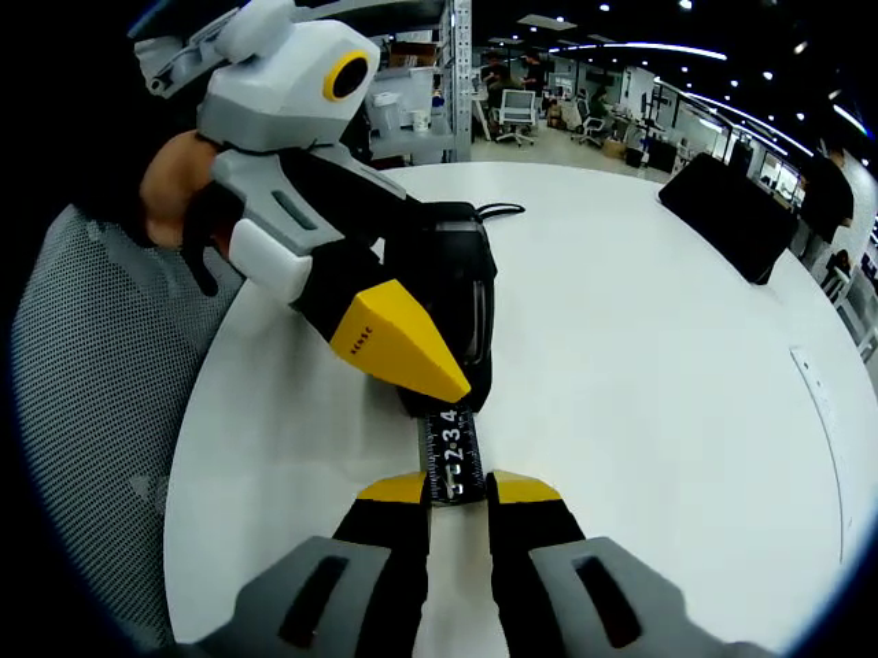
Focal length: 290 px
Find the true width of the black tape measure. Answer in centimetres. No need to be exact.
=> 2 centimeters
